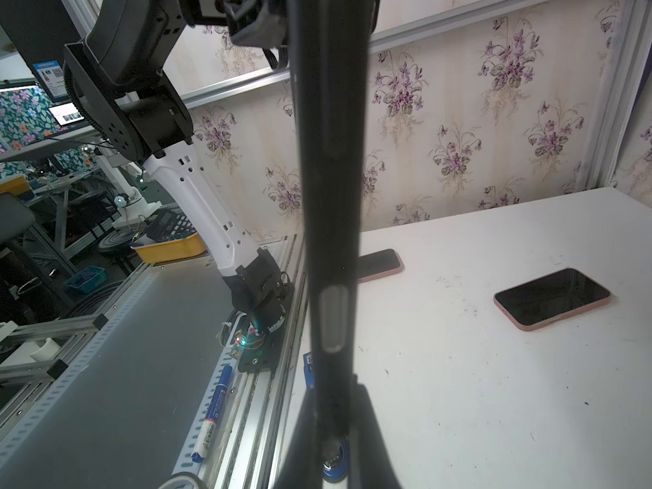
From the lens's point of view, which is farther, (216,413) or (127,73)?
(216,413)

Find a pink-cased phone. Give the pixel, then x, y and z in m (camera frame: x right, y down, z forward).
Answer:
(552, 298), at (0.355, 0.080, 0.422)

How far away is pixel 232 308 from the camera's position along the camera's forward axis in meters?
0.62

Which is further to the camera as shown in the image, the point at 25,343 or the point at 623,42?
the point at 25,343

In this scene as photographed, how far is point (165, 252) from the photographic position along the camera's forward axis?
84.8 cm

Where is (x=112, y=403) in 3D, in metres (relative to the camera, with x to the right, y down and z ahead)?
(-0.378, 0.263, 0.498)

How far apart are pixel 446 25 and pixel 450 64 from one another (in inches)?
3.09

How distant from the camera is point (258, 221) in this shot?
0.81 meters

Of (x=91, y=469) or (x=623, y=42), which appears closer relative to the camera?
(x=91, y=469)

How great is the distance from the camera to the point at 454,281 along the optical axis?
51.3 centimetres

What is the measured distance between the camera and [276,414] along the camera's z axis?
0.41m

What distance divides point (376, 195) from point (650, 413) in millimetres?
582

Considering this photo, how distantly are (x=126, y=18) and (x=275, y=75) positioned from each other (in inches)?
14.02

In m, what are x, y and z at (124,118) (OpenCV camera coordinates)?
(-0.246, -0.145, 0.341)

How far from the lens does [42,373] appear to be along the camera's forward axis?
1.921 feet

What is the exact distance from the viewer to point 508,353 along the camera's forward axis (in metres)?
0.39

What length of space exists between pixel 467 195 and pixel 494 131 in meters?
0.15

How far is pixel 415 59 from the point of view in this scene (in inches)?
22.74
